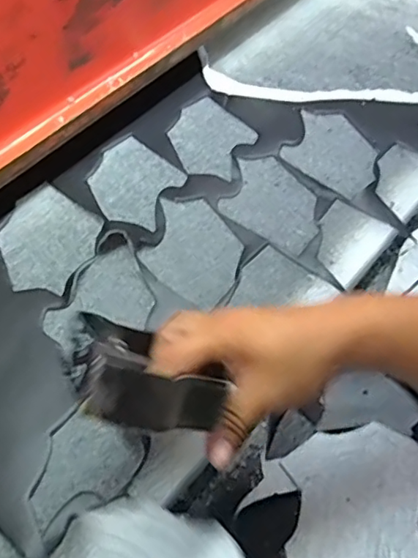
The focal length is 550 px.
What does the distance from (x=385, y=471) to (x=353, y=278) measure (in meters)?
0.17

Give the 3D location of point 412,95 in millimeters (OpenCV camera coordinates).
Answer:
(258, -234, 690)

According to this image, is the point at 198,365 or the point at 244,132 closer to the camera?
the point at 198,365

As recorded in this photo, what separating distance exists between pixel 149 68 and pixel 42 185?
19.4 cm

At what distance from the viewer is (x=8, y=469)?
0.45m

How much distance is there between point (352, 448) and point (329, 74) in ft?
1.58

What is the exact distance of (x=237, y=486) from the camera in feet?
1.56

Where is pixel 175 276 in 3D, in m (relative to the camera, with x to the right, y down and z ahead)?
(-0.034, -0.004, 0.545)

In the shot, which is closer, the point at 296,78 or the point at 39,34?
the point at 39,34

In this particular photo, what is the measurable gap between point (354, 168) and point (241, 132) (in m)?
0.14

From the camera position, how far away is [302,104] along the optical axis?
689mm

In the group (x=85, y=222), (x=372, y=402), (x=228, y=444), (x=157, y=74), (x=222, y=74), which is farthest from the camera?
(x=222, y=74)

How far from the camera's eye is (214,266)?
1.818 ft

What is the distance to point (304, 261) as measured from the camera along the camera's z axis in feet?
1.82

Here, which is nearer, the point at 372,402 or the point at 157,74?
the point at 372,402

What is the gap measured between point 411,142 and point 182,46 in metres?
0.30

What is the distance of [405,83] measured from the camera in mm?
716

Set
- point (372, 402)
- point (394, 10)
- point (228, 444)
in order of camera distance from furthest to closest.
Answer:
point (394, 10) → point (372, 402) → point (228, 444)

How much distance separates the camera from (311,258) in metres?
0.56

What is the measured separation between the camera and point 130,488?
44.2 centimetres

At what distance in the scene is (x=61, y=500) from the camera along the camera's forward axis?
0.44 m

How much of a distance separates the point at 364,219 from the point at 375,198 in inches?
1.34

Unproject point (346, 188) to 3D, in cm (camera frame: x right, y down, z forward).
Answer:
(15.1, -10.2, 61.0)
